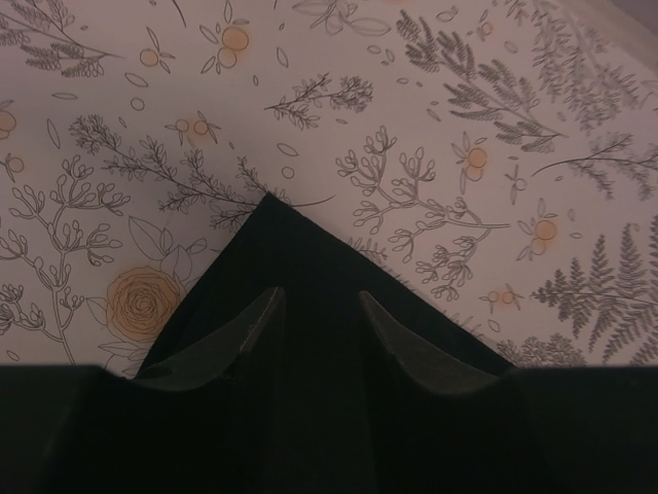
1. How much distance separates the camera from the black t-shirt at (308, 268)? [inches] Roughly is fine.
8in
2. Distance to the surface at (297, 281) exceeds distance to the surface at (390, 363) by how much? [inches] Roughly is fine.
5in
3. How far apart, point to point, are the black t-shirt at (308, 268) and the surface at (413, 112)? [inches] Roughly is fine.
4in
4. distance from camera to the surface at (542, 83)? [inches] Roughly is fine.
9in
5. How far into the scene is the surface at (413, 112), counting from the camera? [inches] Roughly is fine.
8in
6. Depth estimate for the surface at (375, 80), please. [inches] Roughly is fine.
8in
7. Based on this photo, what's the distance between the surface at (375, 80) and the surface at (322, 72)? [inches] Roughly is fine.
1in
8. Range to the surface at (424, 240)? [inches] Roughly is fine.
9in
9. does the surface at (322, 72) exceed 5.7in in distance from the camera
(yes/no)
Yes
